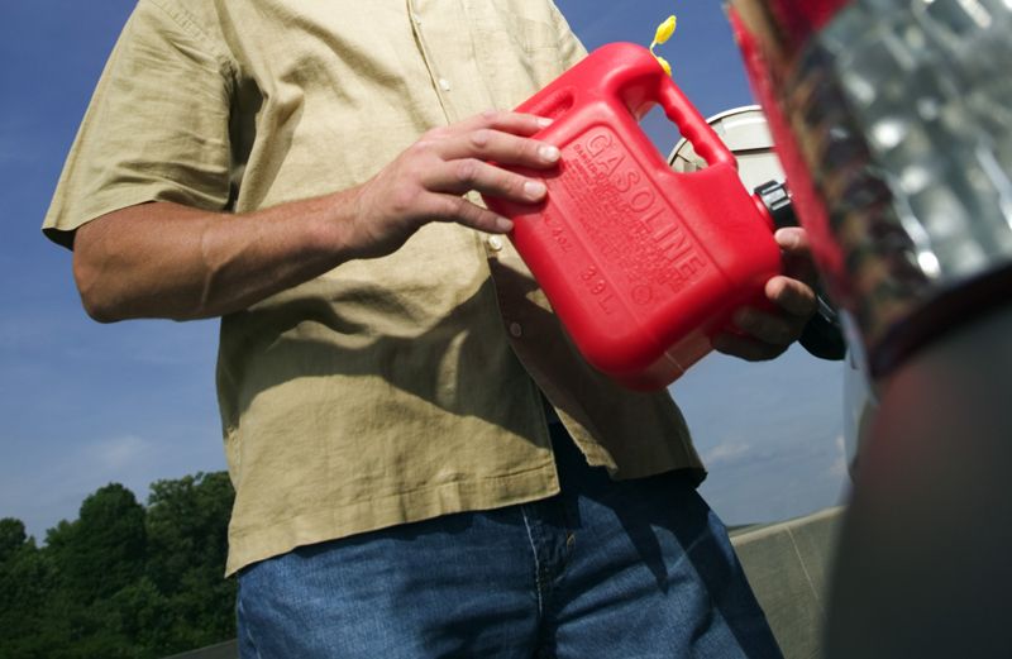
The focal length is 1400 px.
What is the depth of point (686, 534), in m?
1.343
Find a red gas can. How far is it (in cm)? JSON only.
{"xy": [638, 223], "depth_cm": 104.4}
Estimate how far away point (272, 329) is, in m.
1.253
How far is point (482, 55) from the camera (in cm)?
141.3
